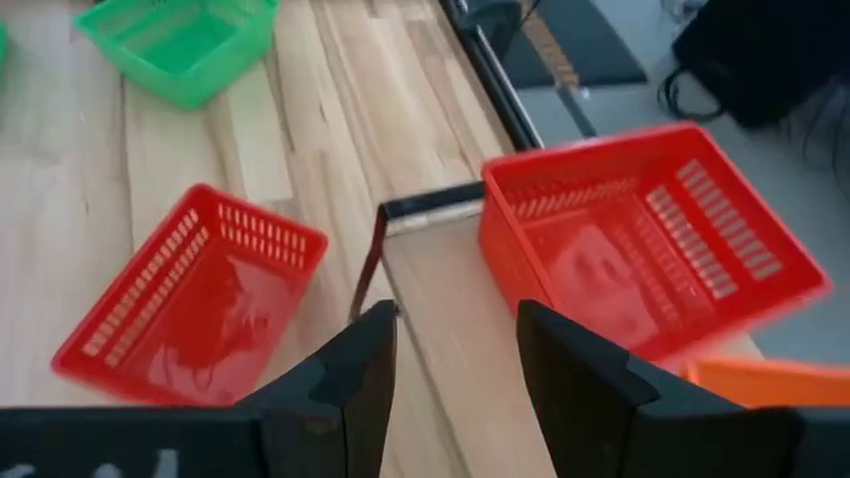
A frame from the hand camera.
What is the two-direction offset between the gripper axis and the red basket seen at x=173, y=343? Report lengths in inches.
left by 7.8 in, down by 5.1 in
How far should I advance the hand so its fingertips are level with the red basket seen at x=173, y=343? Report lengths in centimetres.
18.0 cm
